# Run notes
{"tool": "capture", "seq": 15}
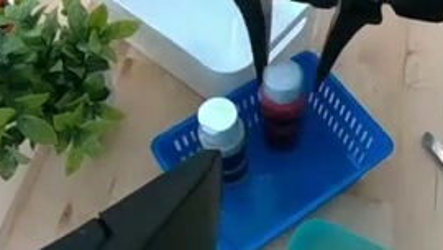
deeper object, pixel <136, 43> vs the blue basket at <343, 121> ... Pixel <136, 43>.
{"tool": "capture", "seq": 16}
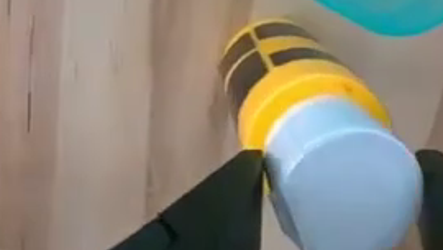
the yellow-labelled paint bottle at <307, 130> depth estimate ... 10.0cm.
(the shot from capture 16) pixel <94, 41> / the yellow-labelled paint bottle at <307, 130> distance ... 10.6cm.
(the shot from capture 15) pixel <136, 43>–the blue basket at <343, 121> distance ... 20.7cm.
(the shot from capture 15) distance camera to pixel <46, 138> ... 36.7cm.
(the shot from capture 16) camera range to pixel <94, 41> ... 18.3cm.
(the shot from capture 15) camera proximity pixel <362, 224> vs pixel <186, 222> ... Pixel <186, 222>.
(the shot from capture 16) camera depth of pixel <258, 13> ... 18.1cm.
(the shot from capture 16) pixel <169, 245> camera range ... 6.9cm.
